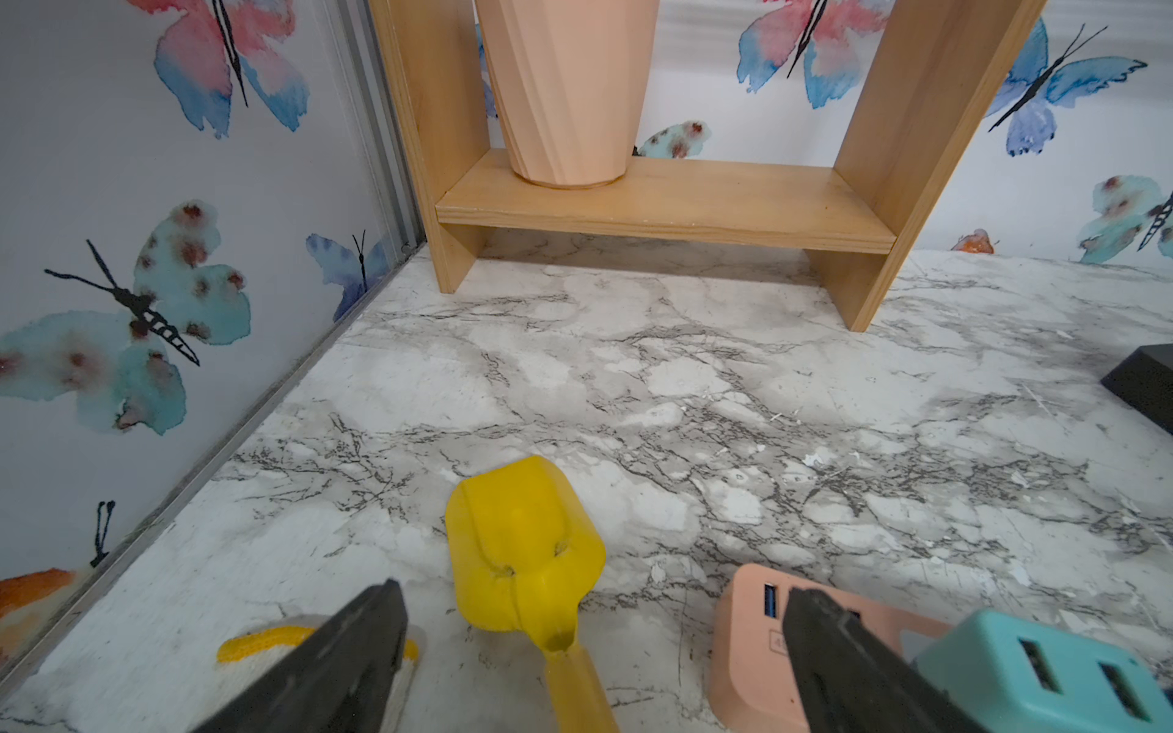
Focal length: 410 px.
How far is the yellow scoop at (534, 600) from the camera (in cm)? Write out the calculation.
True size ≈ 5.3 cm
Edge pixels: (459, 611), (589, 592)
Apparent size = sqrt((589 - 459)^2 + (611 - 592)^2) = 131 px
Distance = focal length * true size / apparent size = 410 * 5.3 / 131 = 16.6 cm
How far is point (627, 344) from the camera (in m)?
0.321
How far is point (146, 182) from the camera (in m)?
0.249
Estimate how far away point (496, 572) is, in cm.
16.8
